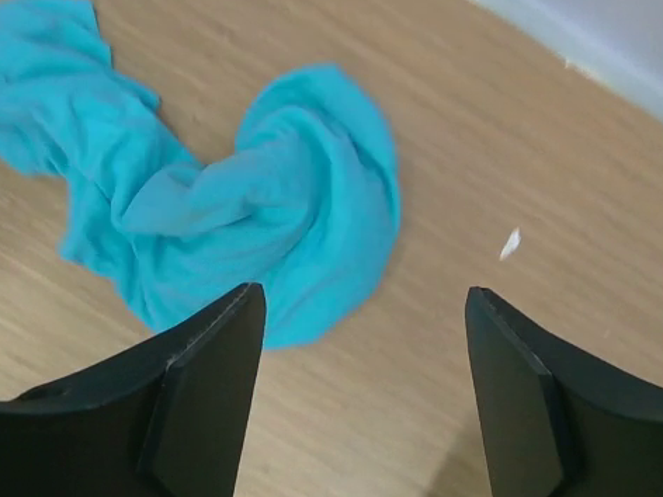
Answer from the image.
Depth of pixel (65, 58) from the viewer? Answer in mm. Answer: 440 mm.
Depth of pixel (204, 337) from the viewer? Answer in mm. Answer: 104 mm.
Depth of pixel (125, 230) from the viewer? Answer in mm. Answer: 426 mm.
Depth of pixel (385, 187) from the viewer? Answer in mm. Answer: 462 mm.
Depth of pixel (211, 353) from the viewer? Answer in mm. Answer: 105 mm.
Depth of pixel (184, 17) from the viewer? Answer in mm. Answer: 483 mm.
